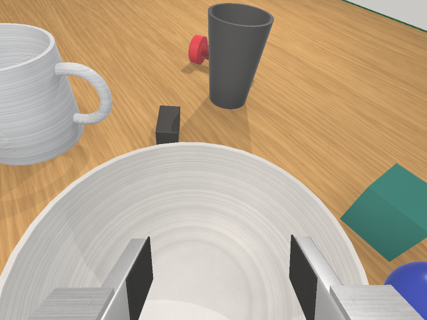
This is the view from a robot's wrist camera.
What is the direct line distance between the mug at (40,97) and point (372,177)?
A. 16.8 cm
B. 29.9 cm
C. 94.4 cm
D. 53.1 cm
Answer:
B
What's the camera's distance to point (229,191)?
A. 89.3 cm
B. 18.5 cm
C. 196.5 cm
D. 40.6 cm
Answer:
B
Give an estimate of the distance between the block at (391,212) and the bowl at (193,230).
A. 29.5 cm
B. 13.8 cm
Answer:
B
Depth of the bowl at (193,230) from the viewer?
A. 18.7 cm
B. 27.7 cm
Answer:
A
